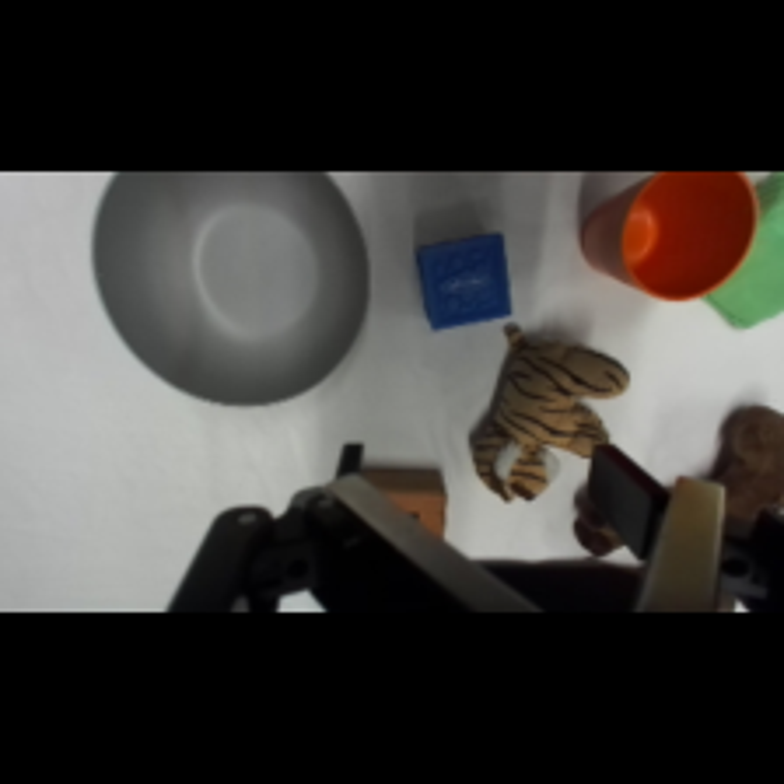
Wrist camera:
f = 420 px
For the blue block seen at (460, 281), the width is 0.057 m.
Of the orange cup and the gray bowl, the orange cup is taller.
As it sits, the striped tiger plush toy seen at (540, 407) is 0.077 m tall.
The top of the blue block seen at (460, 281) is 0.052 m above the table.
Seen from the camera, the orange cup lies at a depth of 0.312 m.
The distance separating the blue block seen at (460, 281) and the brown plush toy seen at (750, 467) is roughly 0.301 m.
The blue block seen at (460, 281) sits 0.289 m from the camera.
